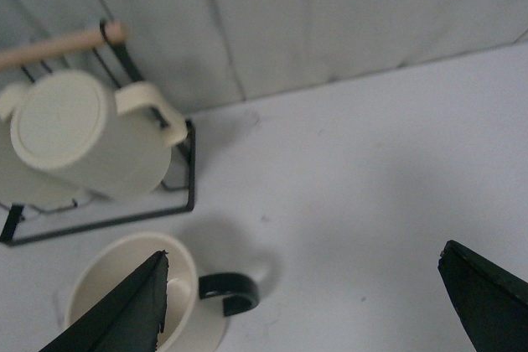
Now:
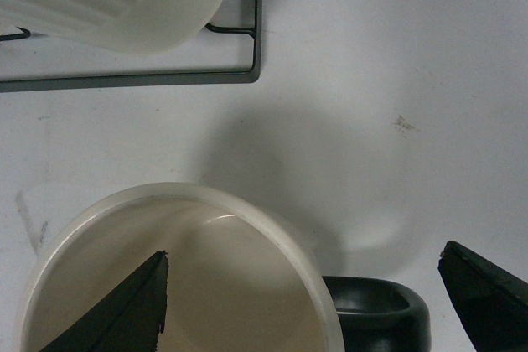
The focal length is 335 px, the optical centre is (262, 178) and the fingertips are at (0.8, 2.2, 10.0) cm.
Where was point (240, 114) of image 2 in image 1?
[183, 228]
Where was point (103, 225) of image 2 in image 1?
[115, 254]
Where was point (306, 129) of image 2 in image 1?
[217, 230]
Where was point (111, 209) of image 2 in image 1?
[120, 244]
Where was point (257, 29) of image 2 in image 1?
[191, 186]
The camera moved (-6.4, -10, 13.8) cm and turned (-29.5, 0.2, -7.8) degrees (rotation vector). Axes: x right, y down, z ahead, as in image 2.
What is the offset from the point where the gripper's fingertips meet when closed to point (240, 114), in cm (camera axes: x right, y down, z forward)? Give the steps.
Same point in image 1: (183, 228)
Lens distortion: small
Without the rotation = (183, 228) rotated by (29.5, -0.2, 7.8) degrees = (182, 37)
Shift in y = 37 − 114 = -77 px
Pixels from centre = 37 − 178 = -141 px
Depth = (focal length × move down − pixels from centre × move ahead) / shift = (335 × (-10) − (-141) × 13.8) / (-77) = (-3350 − (-1945.8)) / (-77) = -1404.2 / (-77) = 18.2 cm
Right of the camera = (x − centre x) × depth / focal length = (240 − 262) × 18.2 / 335 = -1.2 cm
Down from the camera = (y − centre y) × depth / focal length = (114 − 178) × 18.2 / 335 = -3.5 cm
Offset = (right, down, depth) − fingertips = (-1.2, -3.5, 18.2) − (0.8, 2.2, 10.0) = (-2.0, -5.7, 8.2) cm
Would closing now pinch that exact spot? no
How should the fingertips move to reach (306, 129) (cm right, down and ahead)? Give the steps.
Same point in image 1: (217, 230)
Lens distortion: small
Without the rotation = (217, 230) rotated by (29.5, -0.2, 7.8) degrees = (218, 45)
Shift in x = 218 − 306 = -88 px
Pixels from centre = 218 − 262 = -44 px
Depth = (focal length × move right − pixels from centre × move ahead) / shift = (335 × (-6.4) − (-44) × 13.8) / (-88) = (-2144 − (-607.2)) / (-88) = -1536.8 / (-88) = 17.5 cm
Right of the camera = (x − centre x) × depth / focal length = (306 − 262) × 17.5 / 335 = 2.3 cm
Down from the camera = (y − centre y) × depth / focal length = (129 − 178) × 17.5 / 335 = -2.6 cm
Offset = (right, down, depth) − fingertips = (2.3, -2.6, 17.5) − (0.8, 2.2, 10.0) = (1.5, -4.8, 7.5) cm
Would closing now pinch that exact spot? no
